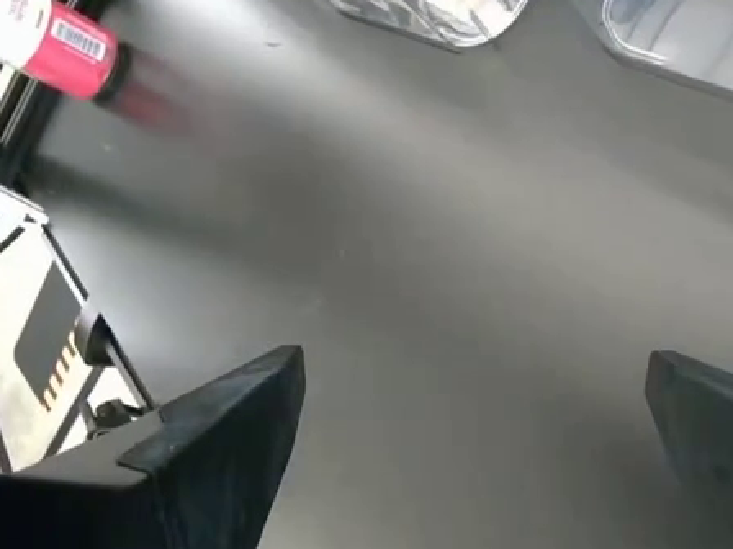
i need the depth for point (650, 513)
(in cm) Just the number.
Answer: 16.8
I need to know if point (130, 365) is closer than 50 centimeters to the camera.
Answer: Yes
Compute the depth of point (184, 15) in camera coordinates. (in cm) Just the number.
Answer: 44.3
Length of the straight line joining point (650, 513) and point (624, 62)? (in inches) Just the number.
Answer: 6.8
